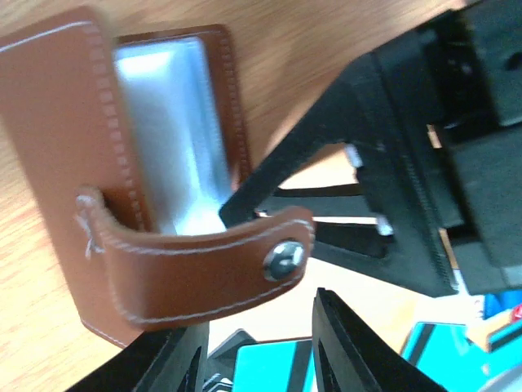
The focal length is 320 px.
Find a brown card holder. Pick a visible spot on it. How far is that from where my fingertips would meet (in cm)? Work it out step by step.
Where the fingertips would meet: pixel (260, 306), depth ≈ 9.5 cm
Brown card holder: pixel (129, 269), depth ≈ 6.4 cm
Forward = object depth - fingertip depth = 6.4 - 9.5 = -3.1 cm
Right of the fingertips ≈ -2.7 cm
Down from the fingertips ≈ -1.9 cm
Straight-line distance = sqrt(forward^2 + right^2 + down^2) = sqrt((-3.1)^2 + (-2.7)^2 + (-1.9)^2) = 4.5 cm
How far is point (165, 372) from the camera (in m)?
0.062
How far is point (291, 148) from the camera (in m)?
0.092
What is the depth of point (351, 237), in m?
0.102
